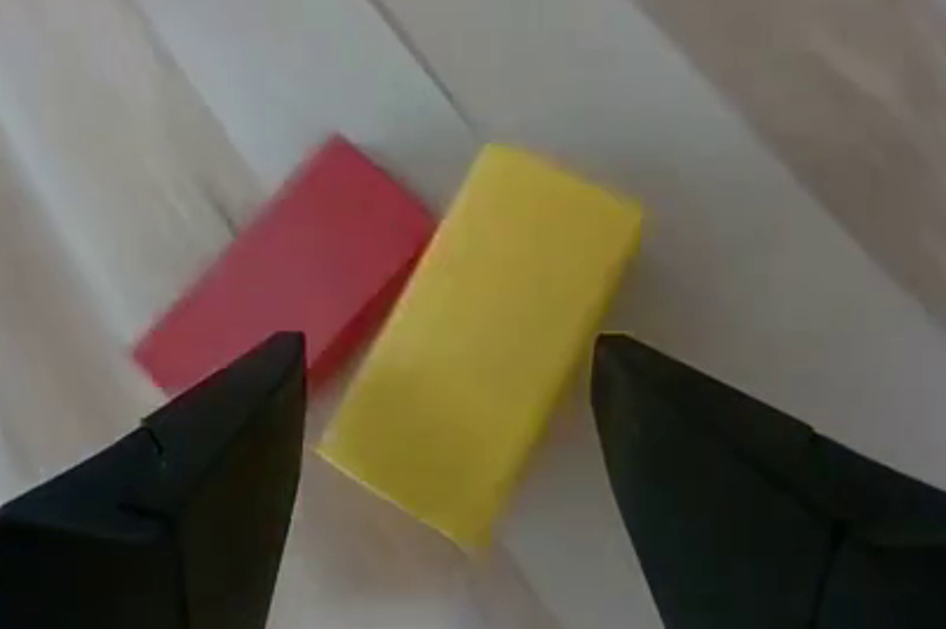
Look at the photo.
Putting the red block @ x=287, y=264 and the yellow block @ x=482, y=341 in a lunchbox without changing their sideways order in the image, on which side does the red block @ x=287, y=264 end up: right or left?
left
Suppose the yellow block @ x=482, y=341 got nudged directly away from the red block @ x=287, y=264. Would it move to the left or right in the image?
right
